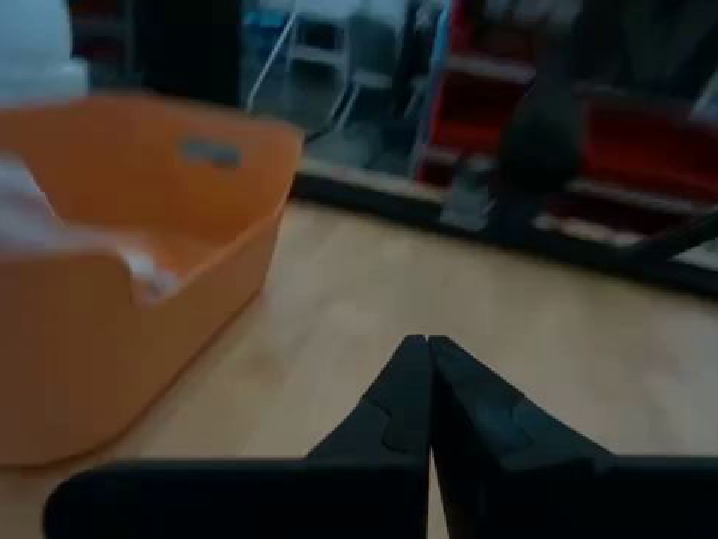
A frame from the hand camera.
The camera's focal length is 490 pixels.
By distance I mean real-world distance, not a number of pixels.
Q1. Give me the direct distance from pixel (18, 186) to pixel (355, 134).
A1. 115.9 inches.

Q2. So how far away from us is pixel (609, 30) in this picture?
A2. 8.8 inches.

Q3. Note to self: check how much farther pixel (355, 134) is from the camera than pixel (18, 186).
A3. 111.4 inches.

Q4. Checking: how far is pixel (404, 135) from my camera right now?
A4. 113.0 inches.

